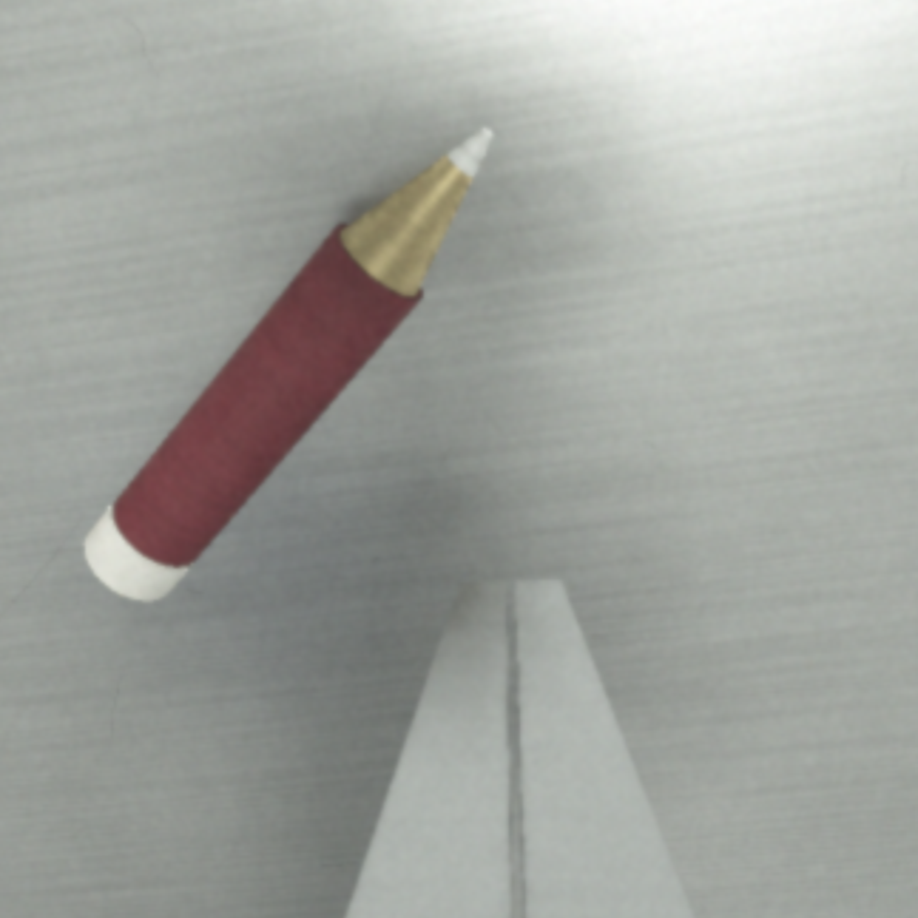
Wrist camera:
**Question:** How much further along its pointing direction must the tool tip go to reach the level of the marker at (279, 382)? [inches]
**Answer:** 2.4 in.

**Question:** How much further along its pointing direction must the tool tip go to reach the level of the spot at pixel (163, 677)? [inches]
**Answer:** 3.1 in.

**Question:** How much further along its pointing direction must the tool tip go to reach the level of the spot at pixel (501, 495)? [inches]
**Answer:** 3.0 in.

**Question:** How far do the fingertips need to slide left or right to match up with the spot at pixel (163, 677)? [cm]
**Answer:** Left by 6.6 cm.

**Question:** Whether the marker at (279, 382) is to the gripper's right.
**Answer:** No.

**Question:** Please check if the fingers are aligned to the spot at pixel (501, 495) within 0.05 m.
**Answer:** Yes.

